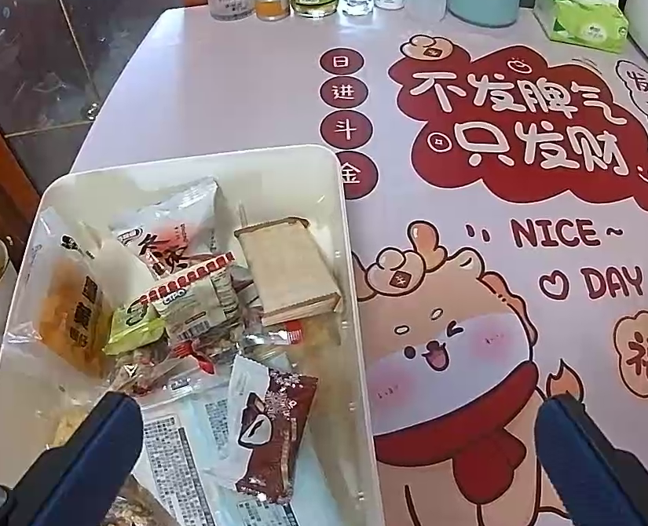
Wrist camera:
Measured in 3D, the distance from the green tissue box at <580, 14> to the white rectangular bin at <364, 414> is 0.654 m.
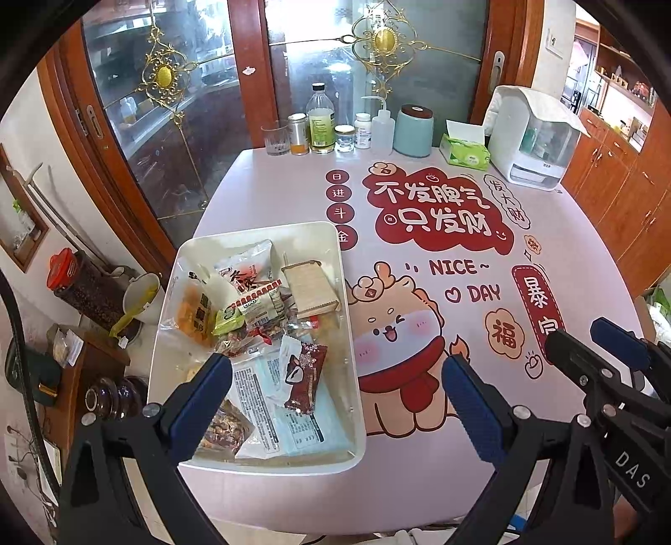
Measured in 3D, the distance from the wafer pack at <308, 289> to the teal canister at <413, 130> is 0.525 m.
